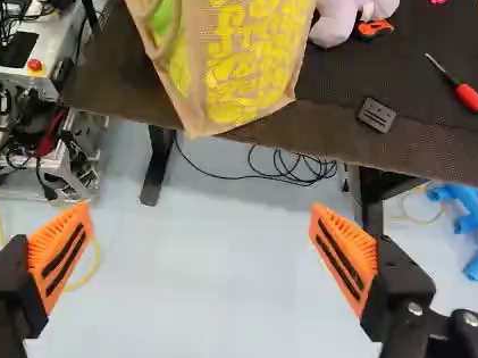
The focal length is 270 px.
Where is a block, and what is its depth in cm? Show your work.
Location: (377, 114)
Edge pixels: (361, 107), (391, 124)
Span in the image = √((391 − 361)² + (124 − 107)²) = 34 px
Real span ≈ 6.0 cm
Distance = focal length × real span / span in the image = 270 × 6.0 / 34 = 47.6 cm
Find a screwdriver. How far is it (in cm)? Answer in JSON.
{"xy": [469, 94], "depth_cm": 52.5}
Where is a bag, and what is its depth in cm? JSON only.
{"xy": [252, 18], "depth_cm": 29.2}
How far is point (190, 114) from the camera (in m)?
0.423
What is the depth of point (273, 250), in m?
0.992
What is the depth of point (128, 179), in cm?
106.8
